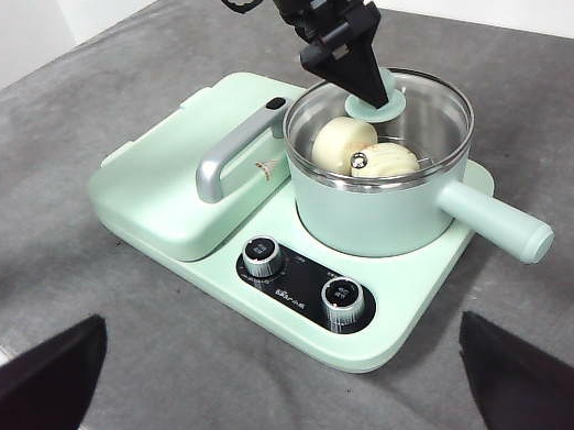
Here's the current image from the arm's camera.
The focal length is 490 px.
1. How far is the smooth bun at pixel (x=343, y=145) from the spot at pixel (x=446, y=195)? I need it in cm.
~10.1 cm
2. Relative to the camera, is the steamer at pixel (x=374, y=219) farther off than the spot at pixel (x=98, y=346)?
Yes
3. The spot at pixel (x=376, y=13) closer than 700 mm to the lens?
Yes
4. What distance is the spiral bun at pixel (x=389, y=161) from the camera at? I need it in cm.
About 40.8 cm from the camera.
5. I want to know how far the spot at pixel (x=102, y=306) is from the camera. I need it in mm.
It's about 505 mm away.
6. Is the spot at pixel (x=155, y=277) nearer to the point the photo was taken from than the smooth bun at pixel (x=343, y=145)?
No
